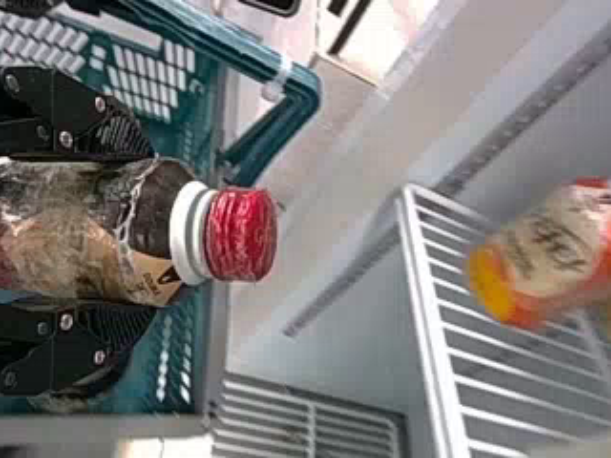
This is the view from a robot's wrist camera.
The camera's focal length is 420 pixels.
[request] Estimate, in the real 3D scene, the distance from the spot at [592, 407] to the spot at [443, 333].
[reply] Roughly 13.5 cm.
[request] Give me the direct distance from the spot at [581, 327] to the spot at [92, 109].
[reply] About 37.2 cm.
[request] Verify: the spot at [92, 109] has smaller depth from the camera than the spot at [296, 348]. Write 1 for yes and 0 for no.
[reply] 1
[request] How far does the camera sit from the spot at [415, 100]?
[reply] Somewhere near 29.4 cm.
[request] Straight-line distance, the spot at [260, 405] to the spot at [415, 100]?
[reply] It comes to 52.0 cm.
